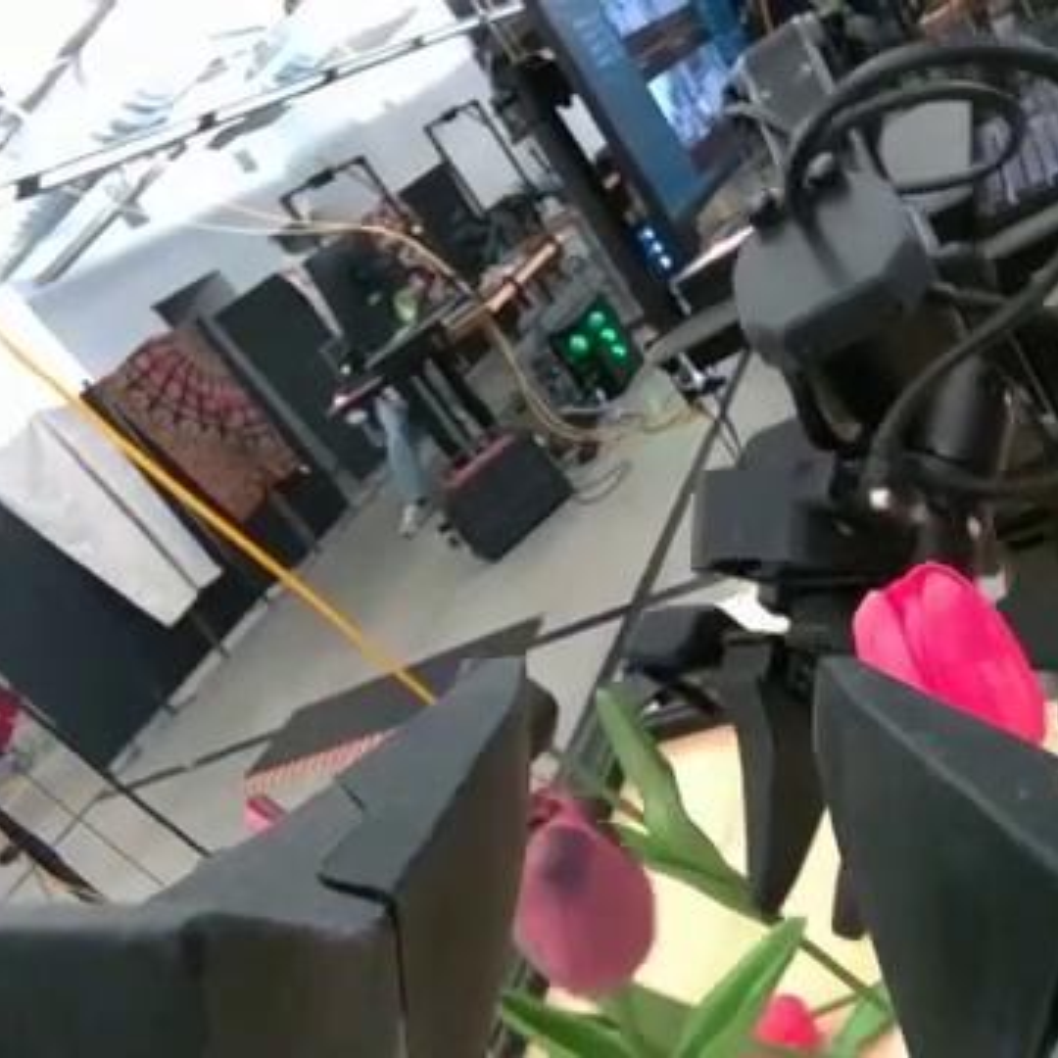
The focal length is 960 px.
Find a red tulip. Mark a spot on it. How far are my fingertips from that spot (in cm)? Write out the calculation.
Where the fingertips would meet: at (692, 705), depth ≈ 11.0 cm
Red tulip: at (586, 897), depth ≈ 20.9 cm
Ahead = object depth − fingertip depth = 20.9 − 11.0 = 9.9 cm
Right of the fingertips ≈ -1.4 cm
Down from the fingertips ≈ 6.0 cm
Straight-line distance = √(ahead² + right² + down²) = √(9.9² + (-1.4)² + 6.0²) = 11.7 cm
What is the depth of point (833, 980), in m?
0.531
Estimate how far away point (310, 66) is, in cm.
525.4
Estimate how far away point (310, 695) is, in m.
4.466
